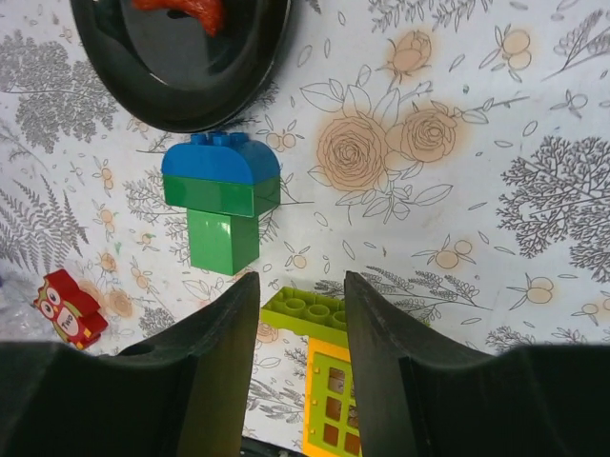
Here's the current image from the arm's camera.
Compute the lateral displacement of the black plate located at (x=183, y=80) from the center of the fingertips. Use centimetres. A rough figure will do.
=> Measured left/right from the fingertips, the black plate located at (x=183, y=80) sits 7 centimetres to the left.
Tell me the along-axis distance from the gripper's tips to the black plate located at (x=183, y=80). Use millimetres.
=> The approach depth from the fingertips to the black plate located at (x=183, y=80) is about 135 millimetres.
